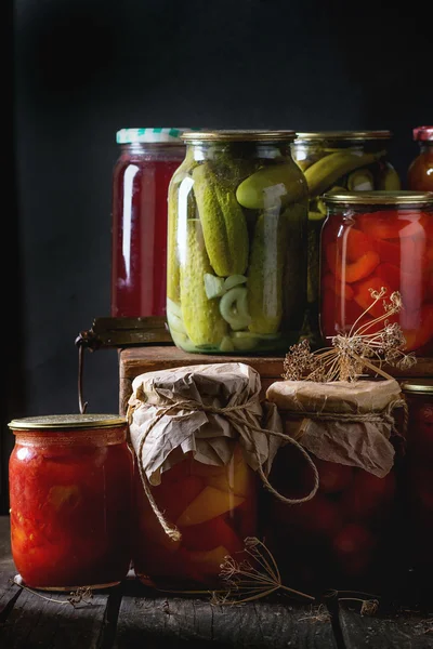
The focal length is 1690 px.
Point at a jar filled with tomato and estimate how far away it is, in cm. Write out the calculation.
Location: (195, 469)
Edge pixels: (180, 588), (210, 366)
Size in pixels = √((210 − 180)² + (588 − 366)²) = 224 px
Real size ≈ 16.5 cm
Distance from the camera = focal length × real size / size in pixels = 1690 × 16.5 / 224 = 124.5 cm
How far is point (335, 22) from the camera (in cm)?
161.4
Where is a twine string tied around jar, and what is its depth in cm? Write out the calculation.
Location: (237, 422)
Edge pixels: (138, 454), (302, 448)
Size in pixels = √((302 − 138)² + (454 − 448)²) = 164 px
Real size ≈ 12.1 cm
Distance from the camera = focal length × real size / size in pixels = 1690 × 12.1 / 164 = 124.7 cm
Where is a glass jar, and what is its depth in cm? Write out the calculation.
Location: (236, 243)
Edge pixels: (232, 352), (240, 131)
Size in pixels = √((240 − 232)² + (352 − 131)²) = 221 px
Real size ≈ 17.8 cm
Distance from the camera = focal length × real size / size in pixels = 1690 × 17.8 / 221 = 136.1 cm
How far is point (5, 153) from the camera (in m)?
1.66
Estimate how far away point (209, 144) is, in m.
1.36
